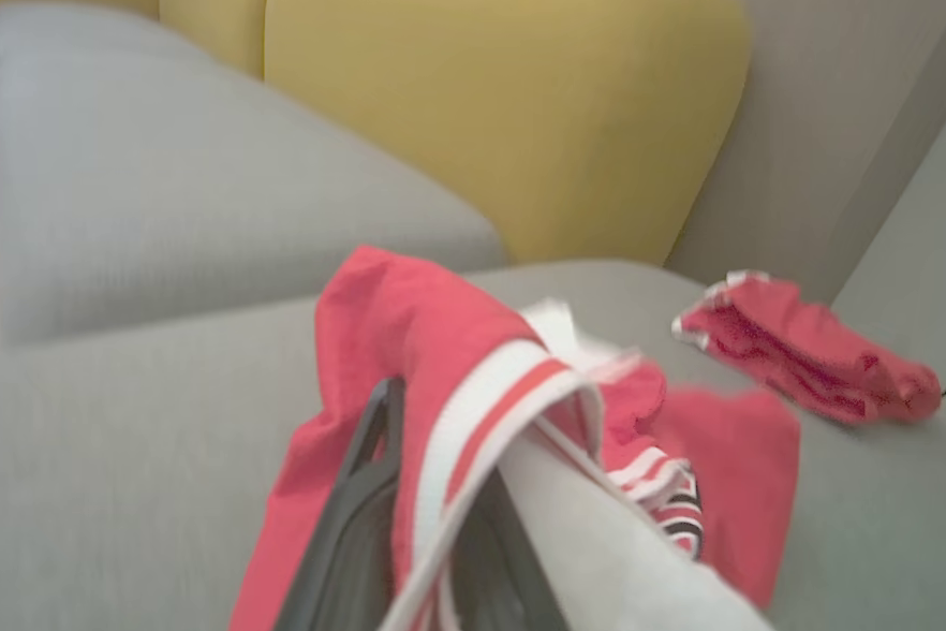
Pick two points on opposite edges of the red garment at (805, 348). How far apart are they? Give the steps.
Real size ≈ 18.9 cm
Edges: (704, 293), (928, 416)
Apparent size = √((928 - 704)² + (416 - 293)²) = 256 px
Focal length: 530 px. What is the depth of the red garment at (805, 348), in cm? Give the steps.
Distance from the camera = focal length · real size / apparent size = 530 · 18.9 / 256 = 39.1 cm
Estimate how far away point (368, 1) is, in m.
0.961
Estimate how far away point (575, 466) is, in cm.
8.6
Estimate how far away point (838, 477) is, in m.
0.310
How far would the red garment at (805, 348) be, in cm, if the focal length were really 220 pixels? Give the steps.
Distance from the camera = focal length · real size / apparent size = 220 · 18.9 / 256 = 16.2 cm
